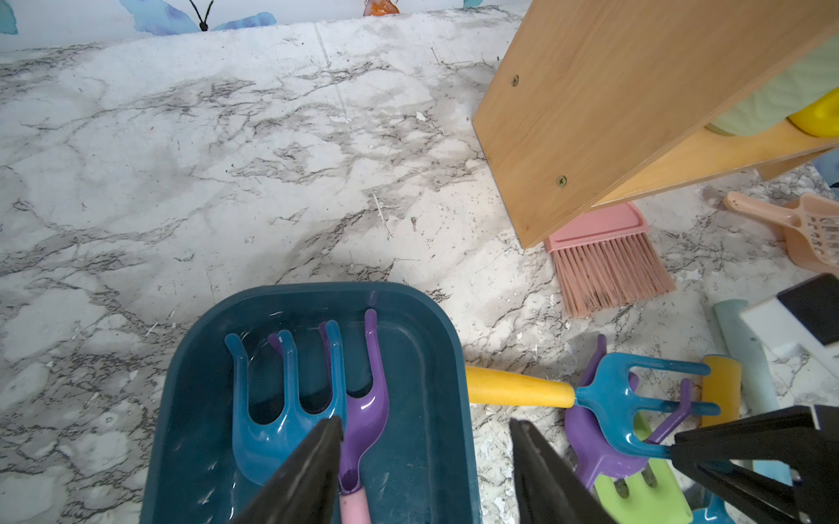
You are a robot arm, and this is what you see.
Would a rightward sideways sweep of the gripper, in the camera's view, be the direction that could clip the blue fork at (270, 444)?
(A) yes
(B) no
-> (B)
Imagine arms parked at each side of the frame. Which arm, left or right, would need to stretch more to reach the blue fork at (270, 444)?
(A) right
(B) left
-> (A)
